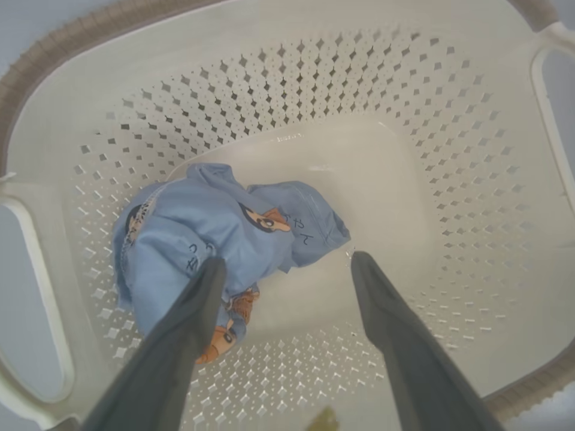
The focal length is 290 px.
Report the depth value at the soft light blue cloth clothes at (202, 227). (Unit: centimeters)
17.8 cm
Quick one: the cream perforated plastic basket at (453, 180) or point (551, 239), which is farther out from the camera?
the cream perforated plastic basket at (453, 180)
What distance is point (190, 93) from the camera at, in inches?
7.9 in
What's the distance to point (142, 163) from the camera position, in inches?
9.1 in
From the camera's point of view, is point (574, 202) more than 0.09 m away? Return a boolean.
true
